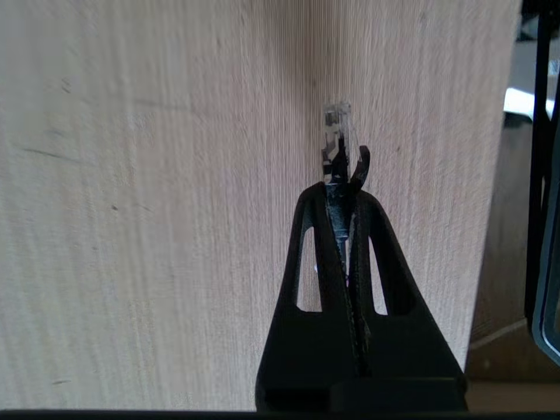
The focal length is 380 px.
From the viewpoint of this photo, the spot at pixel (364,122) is 131 mm away.
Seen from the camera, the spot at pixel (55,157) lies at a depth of 145 mm.
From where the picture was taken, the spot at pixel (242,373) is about 173 mm away.
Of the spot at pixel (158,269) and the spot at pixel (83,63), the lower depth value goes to the spot at pixel (83,63).
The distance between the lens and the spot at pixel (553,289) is 207 mm.
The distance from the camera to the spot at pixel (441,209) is 139 mm.
